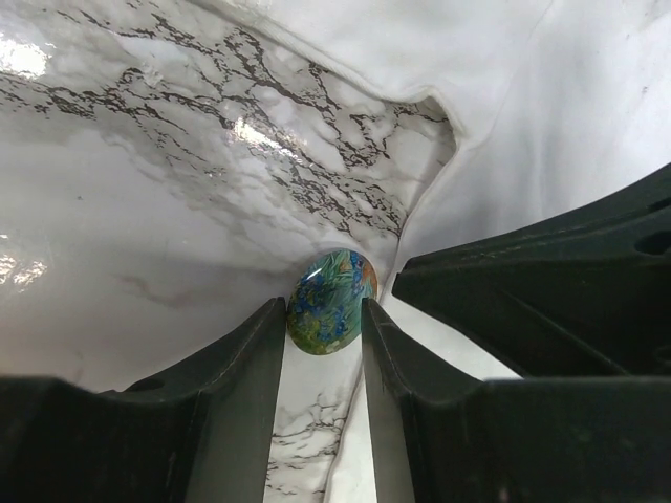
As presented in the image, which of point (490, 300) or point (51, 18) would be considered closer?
point (51, 18)

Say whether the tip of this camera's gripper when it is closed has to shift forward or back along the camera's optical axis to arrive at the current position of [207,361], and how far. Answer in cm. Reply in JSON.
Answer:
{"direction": "back", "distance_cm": 6.0}

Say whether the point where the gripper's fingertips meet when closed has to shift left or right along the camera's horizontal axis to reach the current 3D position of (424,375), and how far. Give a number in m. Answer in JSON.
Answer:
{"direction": "right", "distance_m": 0.023}

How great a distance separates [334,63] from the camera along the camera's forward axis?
0.438ft

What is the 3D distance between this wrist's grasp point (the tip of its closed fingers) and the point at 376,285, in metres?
0.032

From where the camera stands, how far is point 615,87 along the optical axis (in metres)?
0.211

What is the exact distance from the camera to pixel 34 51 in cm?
9.8

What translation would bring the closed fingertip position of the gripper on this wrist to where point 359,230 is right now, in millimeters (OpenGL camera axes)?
(15, 29, -12)

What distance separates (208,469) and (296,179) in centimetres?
9.8

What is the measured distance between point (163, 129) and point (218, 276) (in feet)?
0.161

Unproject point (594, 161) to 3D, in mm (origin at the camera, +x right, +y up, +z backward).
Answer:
(141, 52, -223)

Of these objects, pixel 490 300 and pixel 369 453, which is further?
pixel 369 453

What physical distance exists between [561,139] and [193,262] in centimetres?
18.2

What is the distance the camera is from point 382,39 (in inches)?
5.41

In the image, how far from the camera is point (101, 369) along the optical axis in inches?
5.03

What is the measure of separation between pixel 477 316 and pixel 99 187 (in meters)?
0.127

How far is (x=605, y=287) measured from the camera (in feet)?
0.392

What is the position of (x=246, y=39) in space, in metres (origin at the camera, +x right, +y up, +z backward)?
(-0.027, 0.064, -0.120)

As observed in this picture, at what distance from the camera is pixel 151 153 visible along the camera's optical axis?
0.384ft

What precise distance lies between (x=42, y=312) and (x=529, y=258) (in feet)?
0.473

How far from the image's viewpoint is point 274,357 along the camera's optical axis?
0.408ft

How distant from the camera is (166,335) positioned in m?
0.135

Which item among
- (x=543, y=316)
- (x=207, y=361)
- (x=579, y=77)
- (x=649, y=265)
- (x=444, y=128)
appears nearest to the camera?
(x=207, y=361)

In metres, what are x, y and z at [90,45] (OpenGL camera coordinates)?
(-0.063, 0.053, -0.103)

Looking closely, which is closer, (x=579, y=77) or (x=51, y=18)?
(x=51, y=18)

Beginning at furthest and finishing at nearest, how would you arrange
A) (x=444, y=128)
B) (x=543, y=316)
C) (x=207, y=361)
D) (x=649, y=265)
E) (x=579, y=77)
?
1. (x=579, y=77)
2. (x=444, y=128)
3. (x=543, y=316)
4. (x=649, y=265)
5. (x=207, y=361)

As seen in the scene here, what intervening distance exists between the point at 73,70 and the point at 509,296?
14.1cm
